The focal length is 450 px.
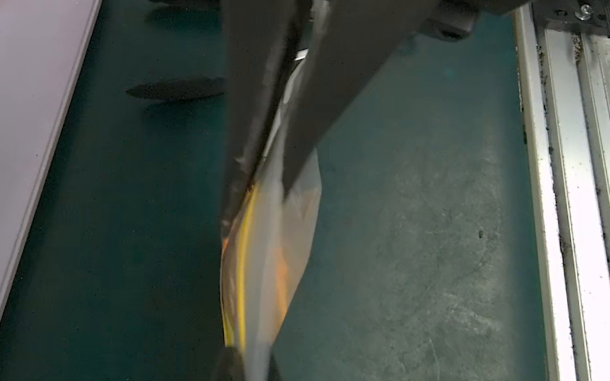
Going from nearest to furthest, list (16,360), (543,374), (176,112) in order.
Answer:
1. (16,360)
2. (543,374)
3. (176,112)

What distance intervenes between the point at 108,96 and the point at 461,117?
0.289 m

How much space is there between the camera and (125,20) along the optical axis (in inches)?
14.91

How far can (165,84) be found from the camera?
339 millimetres

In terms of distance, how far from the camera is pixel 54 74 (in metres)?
0.355

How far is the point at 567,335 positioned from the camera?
330mm

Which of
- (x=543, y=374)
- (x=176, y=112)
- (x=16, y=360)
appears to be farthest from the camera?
(x=176, y=112)

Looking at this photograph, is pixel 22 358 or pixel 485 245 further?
pixel 485 245

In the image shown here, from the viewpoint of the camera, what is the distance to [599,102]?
1.273 feet

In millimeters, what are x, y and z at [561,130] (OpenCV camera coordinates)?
(196, -47, 378)

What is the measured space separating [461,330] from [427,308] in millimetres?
23

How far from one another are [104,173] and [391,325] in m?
0.230

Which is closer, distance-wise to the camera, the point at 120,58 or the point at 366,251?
the point at 366,251

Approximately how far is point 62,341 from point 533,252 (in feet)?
1.071

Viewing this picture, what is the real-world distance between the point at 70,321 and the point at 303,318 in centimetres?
15.7

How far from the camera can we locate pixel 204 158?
1.129 feet

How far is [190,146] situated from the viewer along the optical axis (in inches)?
13.63

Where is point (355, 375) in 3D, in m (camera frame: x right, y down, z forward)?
(0.028, 0.106, 0.309)

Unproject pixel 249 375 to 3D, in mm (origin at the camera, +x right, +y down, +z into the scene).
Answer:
(-11, 31, 87)

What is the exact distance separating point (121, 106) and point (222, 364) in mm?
311

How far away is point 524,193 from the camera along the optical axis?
0.359 m

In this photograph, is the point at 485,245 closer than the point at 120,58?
Yes

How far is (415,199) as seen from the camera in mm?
350
